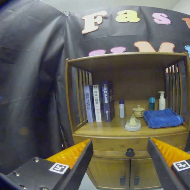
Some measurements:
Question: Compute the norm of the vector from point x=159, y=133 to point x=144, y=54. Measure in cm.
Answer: ~38.9 cm.

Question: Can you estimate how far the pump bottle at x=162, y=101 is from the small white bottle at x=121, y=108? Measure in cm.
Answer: ~27.0 cm.

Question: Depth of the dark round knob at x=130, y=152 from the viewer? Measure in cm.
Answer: ~37.7 cm.

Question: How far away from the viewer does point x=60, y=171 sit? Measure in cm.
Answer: ~6.3 cm.

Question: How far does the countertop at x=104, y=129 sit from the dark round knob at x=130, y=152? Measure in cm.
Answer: ~17.9 cm.

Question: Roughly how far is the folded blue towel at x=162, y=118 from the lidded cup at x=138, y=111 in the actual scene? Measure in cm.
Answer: ~19.2 cm.

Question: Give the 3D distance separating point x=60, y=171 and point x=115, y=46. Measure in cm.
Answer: ~90.4 cm.

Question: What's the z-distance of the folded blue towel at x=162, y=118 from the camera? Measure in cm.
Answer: ~41.2 cm.

